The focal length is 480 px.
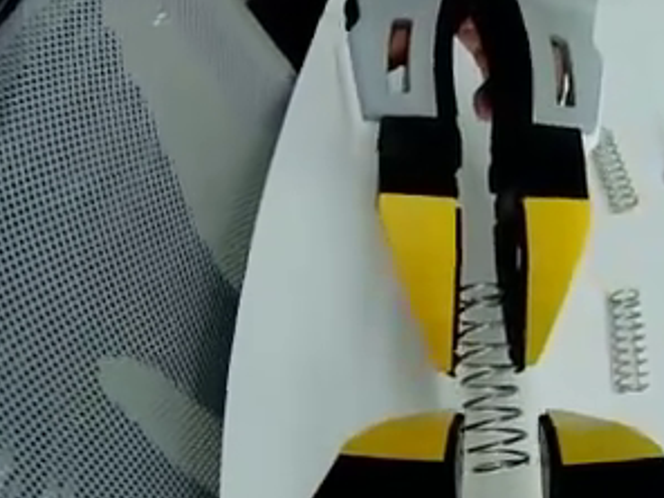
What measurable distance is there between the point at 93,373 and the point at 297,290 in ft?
0.376

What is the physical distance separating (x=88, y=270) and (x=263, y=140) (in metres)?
0.151

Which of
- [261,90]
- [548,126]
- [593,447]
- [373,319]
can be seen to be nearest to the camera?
[593,447]

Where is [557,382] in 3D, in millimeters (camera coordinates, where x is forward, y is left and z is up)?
(196, -100, -64)

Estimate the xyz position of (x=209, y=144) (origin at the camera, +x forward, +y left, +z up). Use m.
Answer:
(0.272, 0.075, 0.059)

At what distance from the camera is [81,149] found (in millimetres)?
203

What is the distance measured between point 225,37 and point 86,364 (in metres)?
0.203

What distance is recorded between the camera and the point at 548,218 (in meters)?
0.124

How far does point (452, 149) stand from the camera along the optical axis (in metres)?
0.126

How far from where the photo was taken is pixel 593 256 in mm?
222

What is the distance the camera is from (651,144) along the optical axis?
251 mm

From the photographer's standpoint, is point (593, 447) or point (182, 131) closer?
point (593, 447)

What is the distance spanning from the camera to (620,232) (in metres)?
0.226

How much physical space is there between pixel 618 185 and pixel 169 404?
28.1 cm

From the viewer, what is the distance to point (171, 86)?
0.245 m

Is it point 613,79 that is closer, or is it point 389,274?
point 389,274

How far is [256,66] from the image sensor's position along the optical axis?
0.999 feet

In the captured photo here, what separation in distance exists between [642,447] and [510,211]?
7.8 centimetres

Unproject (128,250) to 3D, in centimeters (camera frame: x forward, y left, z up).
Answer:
(22.5, 10.4, -0.2)

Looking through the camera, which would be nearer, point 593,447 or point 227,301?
point 593,447

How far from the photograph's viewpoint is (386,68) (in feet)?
0.421

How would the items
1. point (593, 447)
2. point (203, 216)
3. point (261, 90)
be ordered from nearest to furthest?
1. point (593, 447)
2. point (203, 216)
3. point (261, 90)

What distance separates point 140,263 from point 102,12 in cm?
12.7
